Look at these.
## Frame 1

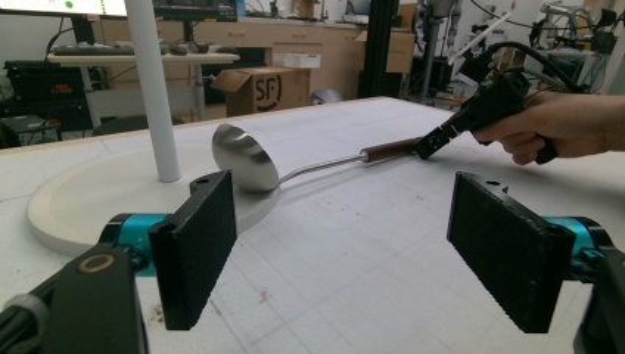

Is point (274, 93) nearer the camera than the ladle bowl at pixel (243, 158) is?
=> no
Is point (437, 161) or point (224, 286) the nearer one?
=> point (224, 286)
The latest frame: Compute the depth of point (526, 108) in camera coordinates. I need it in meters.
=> 0.349 m
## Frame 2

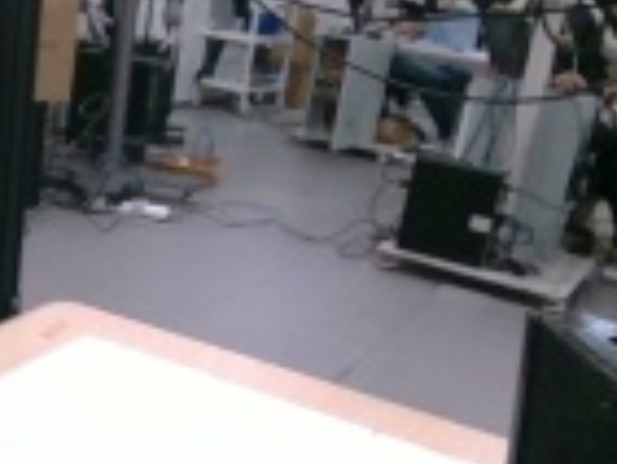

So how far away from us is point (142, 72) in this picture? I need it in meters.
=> 4.055 m
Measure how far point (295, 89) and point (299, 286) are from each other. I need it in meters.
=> 2.839 m
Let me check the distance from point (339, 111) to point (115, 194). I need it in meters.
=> 2.185 m
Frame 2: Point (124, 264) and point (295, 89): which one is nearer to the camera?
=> point (124, 264)
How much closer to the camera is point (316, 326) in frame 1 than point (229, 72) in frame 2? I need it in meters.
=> 5.504 m
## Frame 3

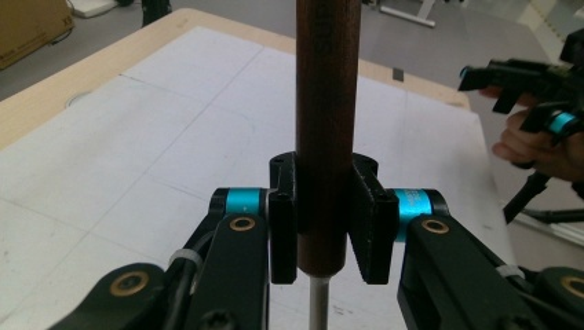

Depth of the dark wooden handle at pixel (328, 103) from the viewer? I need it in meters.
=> 0.079 m
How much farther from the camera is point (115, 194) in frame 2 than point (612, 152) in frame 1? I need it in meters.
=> 3.109 m
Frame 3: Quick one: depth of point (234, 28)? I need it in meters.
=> 0.586 m
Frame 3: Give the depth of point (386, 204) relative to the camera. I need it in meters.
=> 0.071 m
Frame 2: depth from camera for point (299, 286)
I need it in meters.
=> 3.061 m
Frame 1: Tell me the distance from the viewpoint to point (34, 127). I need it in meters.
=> 1.456 m
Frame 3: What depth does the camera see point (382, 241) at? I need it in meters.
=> 0.072 m
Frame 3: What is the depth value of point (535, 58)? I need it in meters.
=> 2.553 m
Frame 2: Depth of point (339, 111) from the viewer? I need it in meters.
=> 5.518 m
